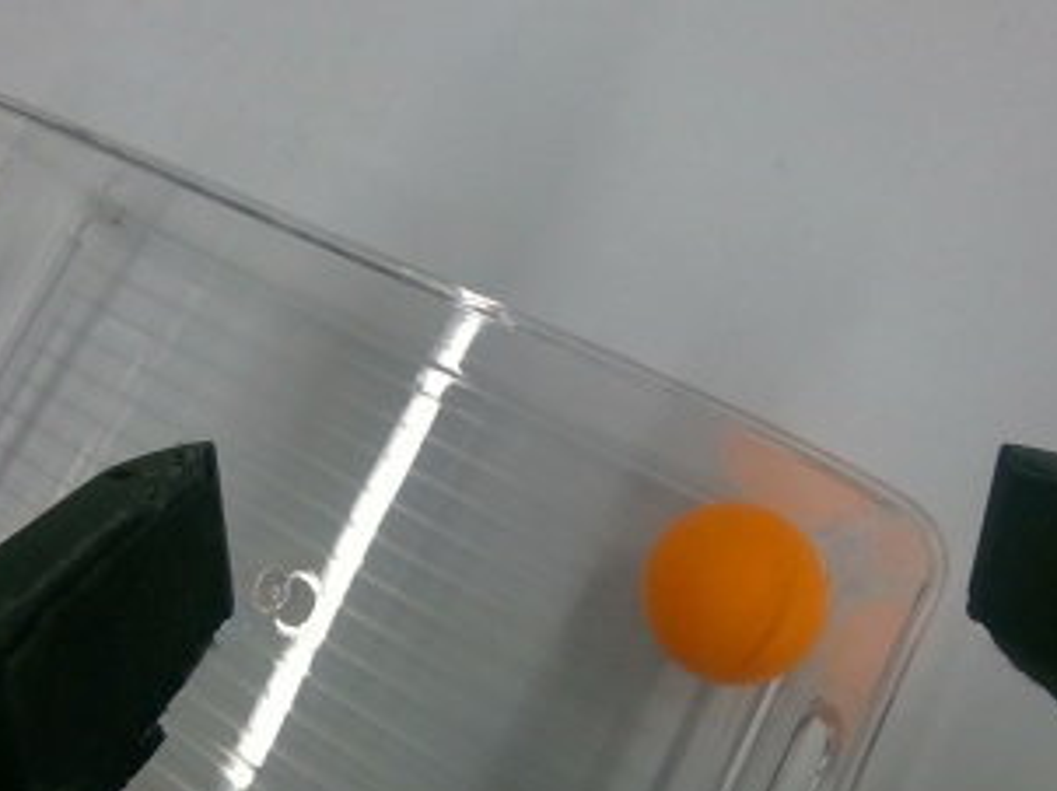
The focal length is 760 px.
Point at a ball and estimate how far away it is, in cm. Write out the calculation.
Position in the image: (736, 589)
Opposite edges: (642, 593), (827, 593)
Apparent size = 827 - 642 = 185 px
Real size ≈ 3.9 cm
Depth = focal length × real size / apparent size = 760 × 3.9 / 185 = 16.0 cm
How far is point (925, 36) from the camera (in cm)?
21.8
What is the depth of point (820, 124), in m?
0.219
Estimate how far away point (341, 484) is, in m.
0.219
